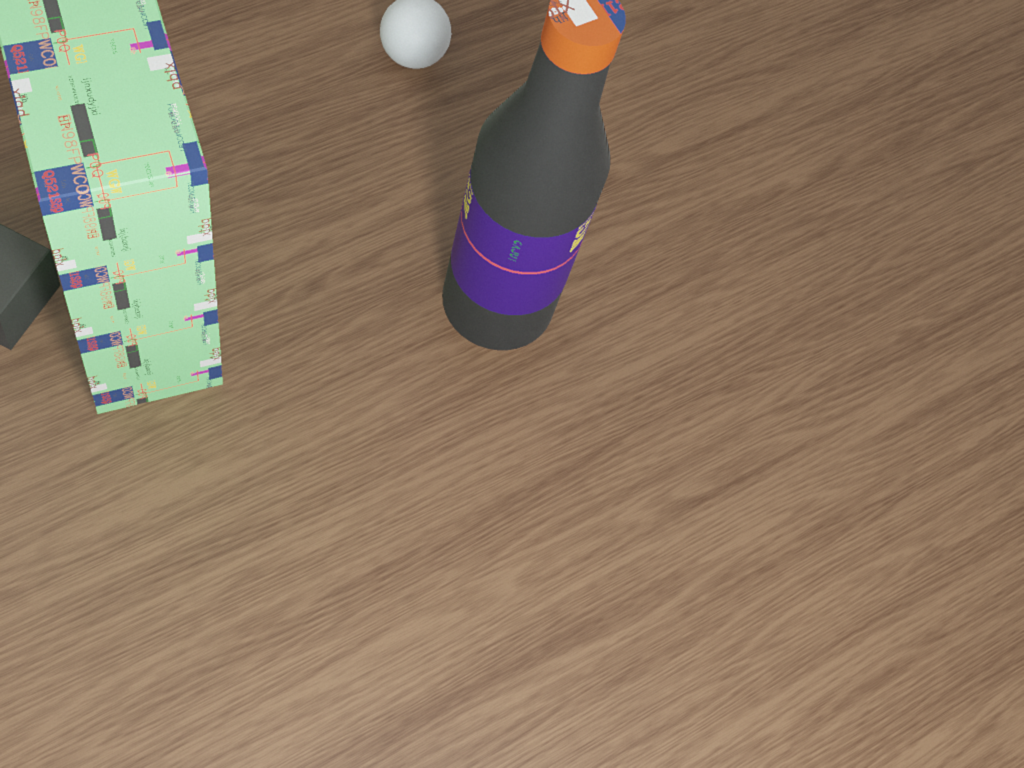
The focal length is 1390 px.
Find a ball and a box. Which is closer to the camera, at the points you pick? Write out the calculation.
Ball: at (415, 32), depth ≈ 75.9 cm
Box: at (118, 192), depth ≈ 51.4 cm
Comparison: 51.4 < 75.9
Closer to the camera: box
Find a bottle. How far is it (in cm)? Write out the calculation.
Location: (534, 183)
Edge pixels: (474, 155), (603, 186)
Size in pixels = √((603 - 474)² + (186 - 155)²) = 133 px
True size ≈ 5.8 cm
Depth = focal length × true size / size in pixels = 1390 × 5.8 / 133 = 60.6 cm
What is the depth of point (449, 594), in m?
0.67
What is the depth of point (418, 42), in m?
0.76
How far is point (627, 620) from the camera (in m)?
0.68
